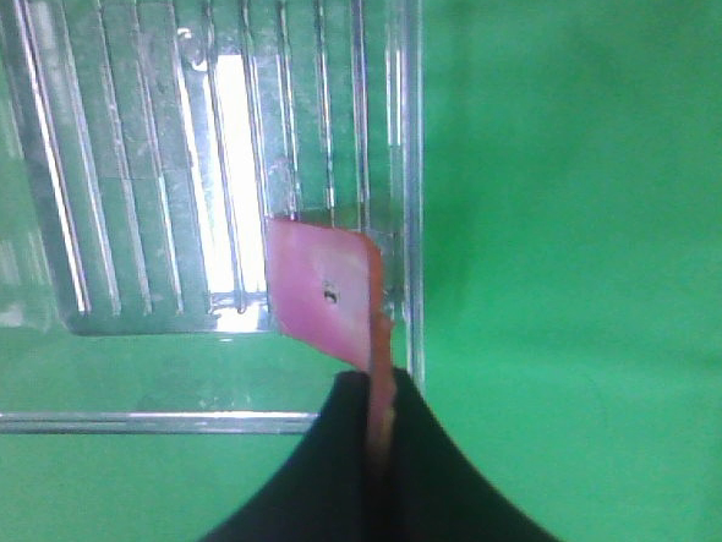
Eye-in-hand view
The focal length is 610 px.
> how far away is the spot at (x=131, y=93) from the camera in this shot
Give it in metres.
0.189 metres
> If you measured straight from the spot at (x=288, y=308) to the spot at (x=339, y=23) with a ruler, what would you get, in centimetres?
8.8 centimetres
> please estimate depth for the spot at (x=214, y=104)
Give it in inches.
7.4 inches
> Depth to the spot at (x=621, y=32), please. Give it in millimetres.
173 millimetres
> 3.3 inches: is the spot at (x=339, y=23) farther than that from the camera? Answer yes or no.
yes
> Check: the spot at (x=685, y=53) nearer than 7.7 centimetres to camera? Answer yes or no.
no
